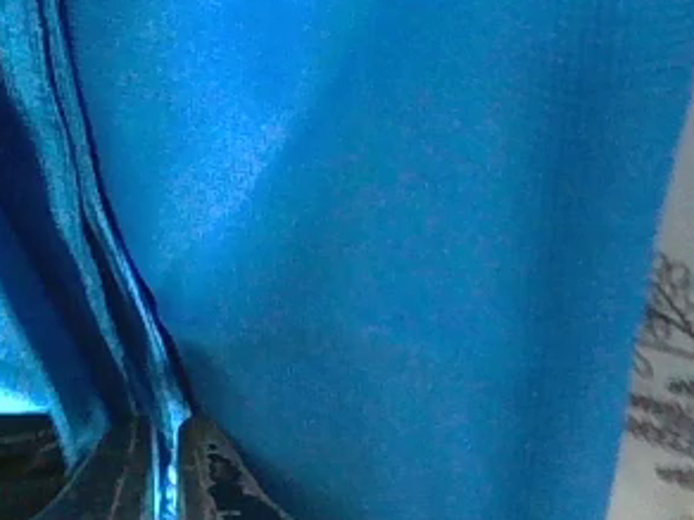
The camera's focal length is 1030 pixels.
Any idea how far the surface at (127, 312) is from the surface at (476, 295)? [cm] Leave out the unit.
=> 5.4
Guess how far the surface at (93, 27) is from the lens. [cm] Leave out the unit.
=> 11.6
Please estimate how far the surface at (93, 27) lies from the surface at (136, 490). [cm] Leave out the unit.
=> 5.4
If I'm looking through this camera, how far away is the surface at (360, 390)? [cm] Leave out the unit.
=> 11.4
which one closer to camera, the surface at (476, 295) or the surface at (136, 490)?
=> surface at (476, 295)
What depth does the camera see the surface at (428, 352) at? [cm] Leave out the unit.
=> 10.5
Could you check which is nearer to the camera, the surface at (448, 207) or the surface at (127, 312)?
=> surface at (448, 207)
